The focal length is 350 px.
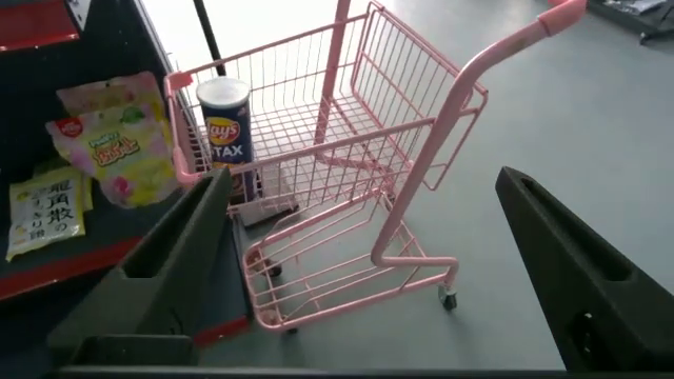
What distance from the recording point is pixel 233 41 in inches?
83.74

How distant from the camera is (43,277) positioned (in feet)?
2.114

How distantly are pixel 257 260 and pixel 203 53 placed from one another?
1399mm

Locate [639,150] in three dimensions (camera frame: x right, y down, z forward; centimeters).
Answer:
(142.9, -18.9, 158.8)

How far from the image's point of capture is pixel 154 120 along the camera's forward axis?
2.068ft

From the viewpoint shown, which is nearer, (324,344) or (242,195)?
(242,195)

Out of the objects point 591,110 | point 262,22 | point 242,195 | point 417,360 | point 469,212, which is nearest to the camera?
point 242,195

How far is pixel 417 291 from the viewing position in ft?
3.791

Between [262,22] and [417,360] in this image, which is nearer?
[417,360]

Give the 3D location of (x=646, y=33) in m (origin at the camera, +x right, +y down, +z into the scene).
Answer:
(1.984, -0.999, 2.163)

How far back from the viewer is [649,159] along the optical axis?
155.1 centimetres

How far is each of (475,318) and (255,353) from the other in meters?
0.692

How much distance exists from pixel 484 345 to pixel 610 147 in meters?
1.209

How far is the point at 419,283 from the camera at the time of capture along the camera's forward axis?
39.64 inches

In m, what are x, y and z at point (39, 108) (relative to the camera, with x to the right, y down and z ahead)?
(-0.611, -0.170, 0.715)

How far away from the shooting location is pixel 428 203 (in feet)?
4.503

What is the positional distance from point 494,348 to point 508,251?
0.363 meters

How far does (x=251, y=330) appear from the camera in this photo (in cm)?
104.4

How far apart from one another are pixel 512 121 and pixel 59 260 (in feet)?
5.978

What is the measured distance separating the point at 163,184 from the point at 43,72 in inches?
11.92

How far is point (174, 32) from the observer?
2.065m

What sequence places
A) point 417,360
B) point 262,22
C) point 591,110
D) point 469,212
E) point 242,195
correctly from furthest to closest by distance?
point 262,22
point 591,110
point 469,212
point 417,360
point 242,195

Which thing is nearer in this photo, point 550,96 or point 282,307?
point 282,307
